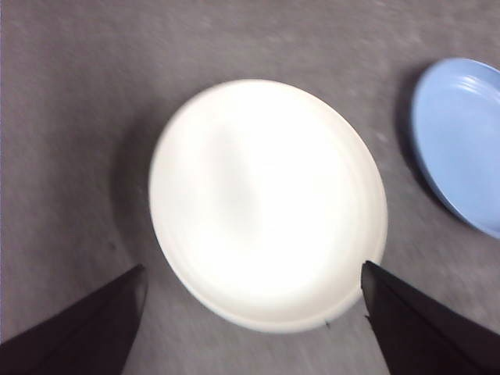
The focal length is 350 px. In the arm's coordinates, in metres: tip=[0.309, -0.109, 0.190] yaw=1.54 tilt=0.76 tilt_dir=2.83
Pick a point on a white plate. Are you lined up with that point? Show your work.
White plate: pixel (268, 195)
Spot straight below the gripper: (205, 300)
Offset right in the image ≈ 0.053 m
Offset up in the image ≈ 0.090 m
Image right, in the arm's axes = (cos(yaw), sin(yaw)) = (cos(1.54), sin(1.54)) = (0.031, 1.000)
Image up, in the arm's axes = (-sin(yaw), cos(yaw)) = (-1.000, 0.031)
Move = offset right * image right + offset up * image up = 0.053 * (0.031, 1.000) + 0.090 * (-1.000, 0.031) = (-0.088, 0.056) m
Goal = tip + move = (0.309, -0.109) + (-0.088, 0.056) = (0.221, -0.053) m
Distance to move = sqrt((-0.088)^2 + 0.056^2) = 0.104 m
Lined up (within 0.02 m)? 0.104 >= 0.02, so no
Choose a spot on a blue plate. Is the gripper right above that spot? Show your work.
Blue plate: pixel (455, 108)
Spot straight below the gripper: (205, 300)
Offset right in the image ≈ 0.276 m
Offset up in the image ≈ 0.211 m
Image right, in the arm's axes = (cos(yaw), sin(yaw)) = (cos(1.54), sin(1.54)) = (0.031, 1.000)
Image up, in the arm's axes = (-sin(yaw), cos(yaw)) = (-1.000, 0.031)
Move = offset right * image right + offset up * image up = 0.276 * (0.031, 1.000) + 0.211 * (-1.000, 0.031) = (-0.202, 0.283) m
Goal = tip + move = (0.309, -0.109) + (-0.202, 0.283) = (0.107, 0.174) m
Distance to move = sqrt((-0.202)^2 + 0.283^2) = 0.348 m
Lined up (within 0.02 m)? 0.348 >= 0.02, so no
